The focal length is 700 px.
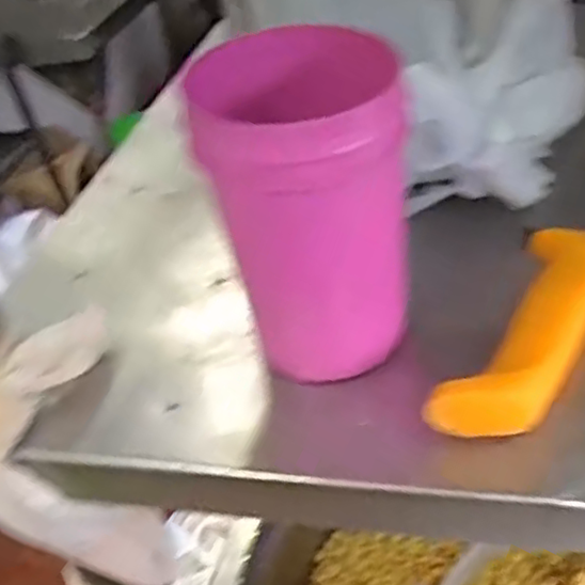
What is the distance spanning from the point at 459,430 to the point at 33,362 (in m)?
0.195

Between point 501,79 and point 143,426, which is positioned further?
point 501,79

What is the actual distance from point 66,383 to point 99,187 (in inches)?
6.89

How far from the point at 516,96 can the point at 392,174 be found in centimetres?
13.1

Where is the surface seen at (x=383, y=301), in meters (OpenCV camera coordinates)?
(0.041, 0.004, 0.310)

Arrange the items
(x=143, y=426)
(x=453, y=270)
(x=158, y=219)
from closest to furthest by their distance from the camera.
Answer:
(x=143, y=426) < (x=453, y=270) < (x=158, y=219)

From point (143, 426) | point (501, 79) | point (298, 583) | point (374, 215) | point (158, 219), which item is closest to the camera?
point (374, 215)

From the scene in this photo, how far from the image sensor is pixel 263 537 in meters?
0.581

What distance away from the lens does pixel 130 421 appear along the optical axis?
32.4cm

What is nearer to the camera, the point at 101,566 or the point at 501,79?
the point at 501,79

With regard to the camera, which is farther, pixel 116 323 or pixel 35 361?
pixel 116 323

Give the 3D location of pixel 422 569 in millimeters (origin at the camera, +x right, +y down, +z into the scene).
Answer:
(116, 245, 625)

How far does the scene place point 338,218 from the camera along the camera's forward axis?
27.4 centimetres

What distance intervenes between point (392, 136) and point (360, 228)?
0.134 ft

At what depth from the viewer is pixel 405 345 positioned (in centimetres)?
39.3

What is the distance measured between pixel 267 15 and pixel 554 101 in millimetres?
171

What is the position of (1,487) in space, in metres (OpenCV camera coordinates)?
(-0.126, 0.085, 0.325)

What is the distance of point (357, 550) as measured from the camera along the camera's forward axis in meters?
0.650

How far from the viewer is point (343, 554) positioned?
2.122ft

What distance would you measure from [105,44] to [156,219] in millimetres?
1482

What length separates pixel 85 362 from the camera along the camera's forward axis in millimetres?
355

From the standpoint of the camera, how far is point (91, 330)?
0.352 m

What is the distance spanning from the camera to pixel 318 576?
2.082 ft
